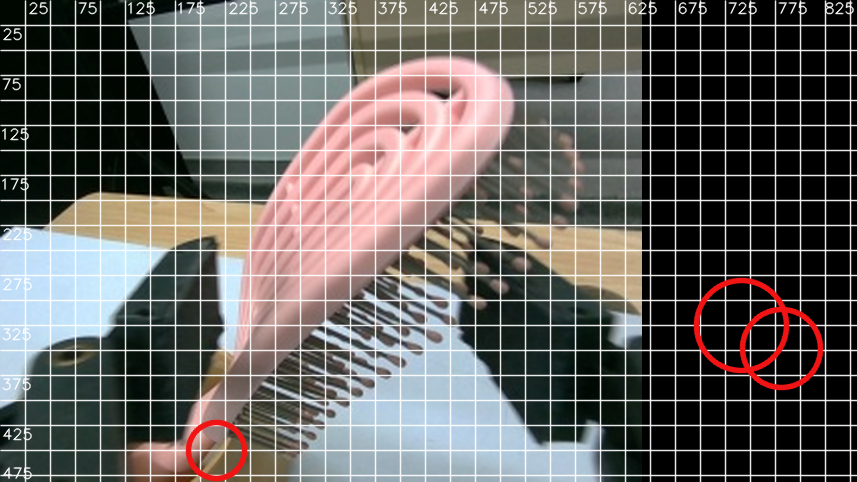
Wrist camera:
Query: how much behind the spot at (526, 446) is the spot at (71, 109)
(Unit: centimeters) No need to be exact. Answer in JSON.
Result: {"answer_cm": 117}
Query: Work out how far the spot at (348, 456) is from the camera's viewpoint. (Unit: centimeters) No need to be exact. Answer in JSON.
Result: {"answer_cm": 22}
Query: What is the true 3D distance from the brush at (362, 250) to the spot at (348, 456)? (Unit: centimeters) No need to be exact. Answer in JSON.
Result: {"answer_cm": 18}
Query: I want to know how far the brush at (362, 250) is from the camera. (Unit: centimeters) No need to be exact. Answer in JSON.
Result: {"answer_cm": 7}
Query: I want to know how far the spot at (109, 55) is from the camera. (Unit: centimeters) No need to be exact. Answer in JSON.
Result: {"answer_cm": 126}
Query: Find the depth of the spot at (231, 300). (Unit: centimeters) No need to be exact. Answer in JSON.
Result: {"answer_cm": 32}
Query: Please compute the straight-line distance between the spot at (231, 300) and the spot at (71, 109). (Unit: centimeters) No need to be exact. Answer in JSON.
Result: {"answer_cm": 138}
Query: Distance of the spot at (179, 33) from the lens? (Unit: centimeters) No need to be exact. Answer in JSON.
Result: {"answer_cm": 134}
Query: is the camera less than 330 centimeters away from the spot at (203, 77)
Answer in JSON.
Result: {"answer": true}
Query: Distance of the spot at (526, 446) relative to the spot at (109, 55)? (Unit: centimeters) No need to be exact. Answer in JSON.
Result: {"answer_cm": 143}
